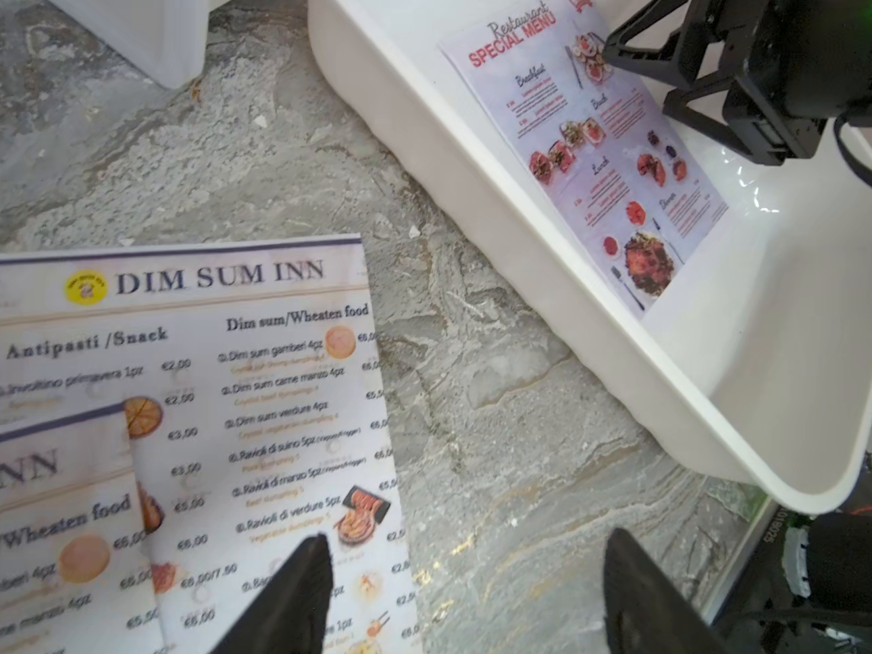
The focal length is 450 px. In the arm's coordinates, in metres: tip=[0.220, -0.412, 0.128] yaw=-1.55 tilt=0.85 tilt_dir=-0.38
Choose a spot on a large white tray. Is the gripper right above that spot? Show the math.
Large white tray: pixel (745, 369)
Where the gripper would land: (360, 494)
Error right in the picture ~ 0.241 m
Error up in the picture ~ 0.061 m
Picture right, in the arm's axes = (cos(yaw), sin(yaw)) = (cos(-1.55), sin(-1.55)) = (0.021, -1.000)
Picture up, in the arm's axes = (-sin(yaw), cos(yaw)) = (1.000, 0.021)
Move = error right * picture right + error up * picture up = 0.241 * (0.021, -1.000) + 0.061 * (1.000, 0.021) = (0.066, -0.240) m
Goal = tip + move = (0.220, -0.412) + (0.066, -0.240) = (0.286, -0.652) m
Length of the move = sqrt(0.066**2 + (-0.240)**2) = 0.249 m
Lined up (within 0.02 m)? 0.249 >= 0.02, so no
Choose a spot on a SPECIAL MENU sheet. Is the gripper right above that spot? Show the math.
SPECIAL MENU sheet: pixel (574, 110)
Where the gripper would land: (360, 494)
Error right in the picture ~ 0.120 m
Error up in the picture ~ 0.210 m
Picture right, in the arm's axes = (cos(yaw), sin(yaw)) = (cos(-1.55), sin(-1.55)) = (0.021, -1.000)
Picture up, in the arm's axes = (-sin(yaw), cos(yaw)) = (1.000, 0.021)
Move = error right * picture right + error up * picture up = 0.120 * (0.021, -1.000) + 0.210 * (1.000, 0.021) = (0.213, -0.116) m
Goal = tip + move = (0.220, -0.412) + (0.213, -0.116) = (0.433, -0.528) m
Length of the move = sqrt(0.213**2 + (-0.116)**2) = 0.243 m
Lined up (within 0.02 m)? 0.243 >= 0.02, so no
